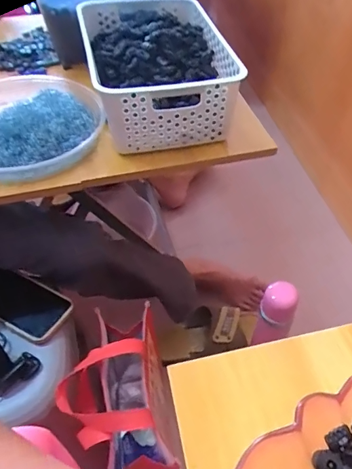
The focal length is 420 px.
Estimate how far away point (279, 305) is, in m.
0.711
